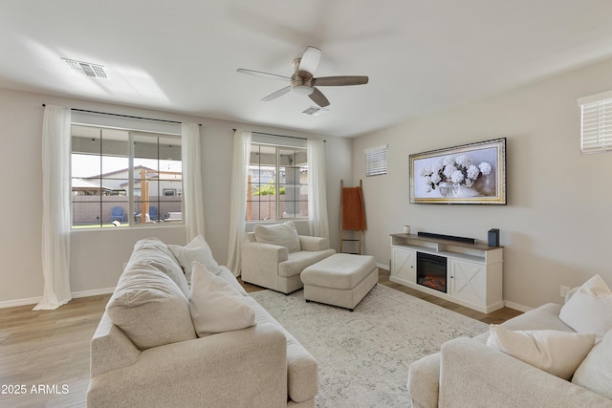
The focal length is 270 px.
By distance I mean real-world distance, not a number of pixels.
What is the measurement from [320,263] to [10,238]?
12.3ft

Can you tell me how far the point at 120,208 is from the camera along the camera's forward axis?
387 centimetres

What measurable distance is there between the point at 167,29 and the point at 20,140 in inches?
107

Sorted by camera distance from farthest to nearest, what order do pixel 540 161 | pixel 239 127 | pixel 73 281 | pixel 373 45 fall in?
pixel 239 127
pixel 73 281
pixel 540 161
pixel 373 45

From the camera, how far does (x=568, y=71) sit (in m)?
2.72

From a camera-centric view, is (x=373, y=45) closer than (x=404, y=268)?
Yes

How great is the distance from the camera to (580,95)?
2650 mm

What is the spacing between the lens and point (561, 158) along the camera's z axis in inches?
110

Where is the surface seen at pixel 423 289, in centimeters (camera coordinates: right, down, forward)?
(163, 118, 375)

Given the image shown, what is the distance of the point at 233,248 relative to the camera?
4367 millimetres

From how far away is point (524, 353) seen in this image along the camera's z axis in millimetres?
1054

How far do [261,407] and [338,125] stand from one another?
4.27m

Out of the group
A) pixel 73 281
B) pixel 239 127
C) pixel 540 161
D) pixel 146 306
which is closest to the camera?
pixel 146 306

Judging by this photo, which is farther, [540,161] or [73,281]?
[73,281]

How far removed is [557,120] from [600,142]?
16.7 inches

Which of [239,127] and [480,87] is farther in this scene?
[239,127]

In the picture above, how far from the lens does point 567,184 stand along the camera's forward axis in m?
2.75

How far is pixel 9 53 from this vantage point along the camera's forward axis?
2383 millimetres

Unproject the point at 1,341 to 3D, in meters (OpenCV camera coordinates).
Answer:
(-2.72, 1.23, 2.41)

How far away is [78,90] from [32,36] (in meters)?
1.18

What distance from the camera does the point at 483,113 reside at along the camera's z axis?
3.45 meters

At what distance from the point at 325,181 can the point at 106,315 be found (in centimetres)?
440

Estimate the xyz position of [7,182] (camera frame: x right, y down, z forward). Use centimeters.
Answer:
(-355, -26, 321)
